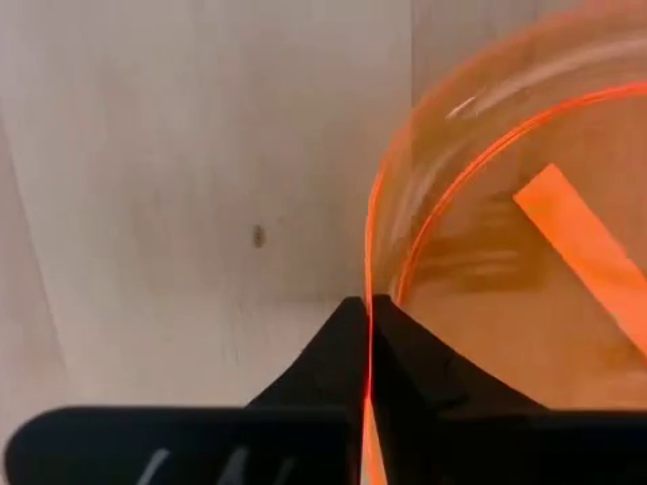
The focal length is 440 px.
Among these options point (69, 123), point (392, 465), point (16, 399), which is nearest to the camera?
point (392, 465)

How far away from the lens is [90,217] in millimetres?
108

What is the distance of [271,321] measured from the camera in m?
0.12

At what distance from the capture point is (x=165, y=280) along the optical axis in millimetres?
113

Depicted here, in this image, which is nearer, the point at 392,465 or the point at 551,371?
the point at 392,465

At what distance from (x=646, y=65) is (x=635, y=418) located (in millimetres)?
95

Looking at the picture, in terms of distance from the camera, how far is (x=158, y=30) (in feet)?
0.32

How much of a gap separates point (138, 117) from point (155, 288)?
4.3cm

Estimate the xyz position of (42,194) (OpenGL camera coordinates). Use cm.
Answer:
(-6.9, 1.2, -10.7)

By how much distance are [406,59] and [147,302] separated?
0.288 ft

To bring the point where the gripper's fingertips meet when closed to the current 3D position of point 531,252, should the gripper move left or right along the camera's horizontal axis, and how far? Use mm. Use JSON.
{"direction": "right", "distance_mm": 40}

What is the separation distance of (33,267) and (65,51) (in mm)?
54

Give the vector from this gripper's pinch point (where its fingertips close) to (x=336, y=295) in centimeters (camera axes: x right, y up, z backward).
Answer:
(-0.8, 0.6, -0.4)

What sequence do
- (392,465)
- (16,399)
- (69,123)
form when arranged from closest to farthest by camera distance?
(392,465)
(69,123)
(16,399)

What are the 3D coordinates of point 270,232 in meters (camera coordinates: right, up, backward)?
(-0.013, 0.002, -0.109)

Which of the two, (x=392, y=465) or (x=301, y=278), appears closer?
(x=392, y=465)

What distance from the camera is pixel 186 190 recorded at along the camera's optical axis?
10.7cm

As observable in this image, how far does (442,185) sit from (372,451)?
0.252 feet

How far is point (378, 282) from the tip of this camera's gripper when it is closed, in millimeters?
10

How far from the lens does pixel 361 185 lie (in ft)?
0.35

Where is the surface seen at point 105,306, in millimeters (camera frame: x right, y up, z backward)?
(-57, -17, -115)

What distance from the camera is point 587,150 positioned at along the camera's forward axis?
100 mm

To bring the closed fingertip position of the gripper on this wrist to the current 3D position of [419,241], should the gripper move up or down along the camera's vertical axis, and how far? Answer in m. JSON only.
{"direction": "up", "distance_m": 0.020}

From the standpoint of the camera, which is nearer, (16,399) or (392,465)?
(392,465)

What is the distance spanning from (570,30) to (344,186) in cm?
6.1

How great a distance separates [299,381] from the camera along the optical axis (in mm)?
64

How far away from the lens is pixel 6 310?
4.54 inches
